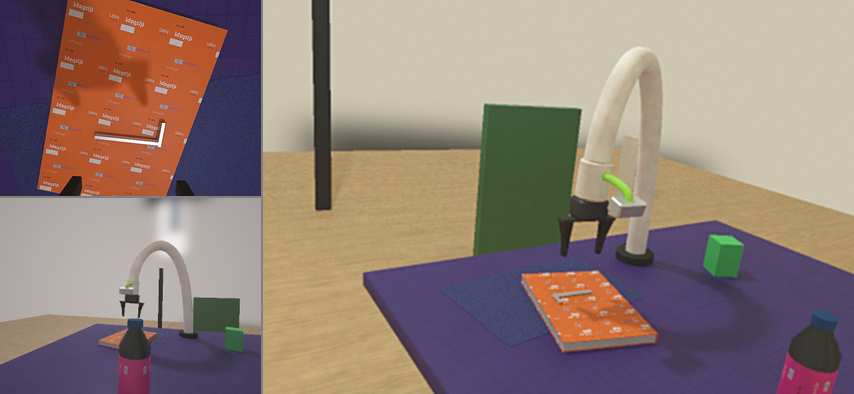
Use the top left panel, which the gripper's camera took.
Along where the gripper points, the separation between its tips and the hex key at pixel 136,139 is 0.078 meters.
